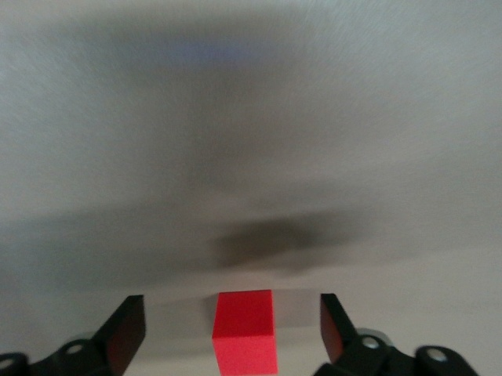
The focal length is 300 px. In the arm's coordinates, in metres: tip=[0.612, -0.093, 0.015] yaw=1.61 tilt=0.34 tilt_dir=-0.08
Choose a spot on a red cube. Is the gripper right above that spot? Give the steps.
Red cube: at (245, 330)
Where the gripper would land: (236, 265)
Error right in the image ~ 0.006 m
Error up in the image ~ -0.024 m
Image right, in the arm's axes = (cos(yaw), sin(yaw)) = (cos(1.61), sin(1.61)) = (-0.039, 0.999)
Image up, in the arm's axes = (-sin(yaw), cos(yaw)) = (-0.999, -0.039)
Move = error right * image right + error up * image up = 0.006 * (-0.039, 0.999) + (-0.024) * (-0.999, -0.039) = (0.024, 0.007) m
New position = tip + move = (0.612, -0.093) + (0.024, 0.007) = (0.636, -0.086) m
Length of the move = sqrt(0.024**2 + 0.007**2) = 0.025 m
Lined up (within 0.02 m)? 0.025 >= 0.02, so no
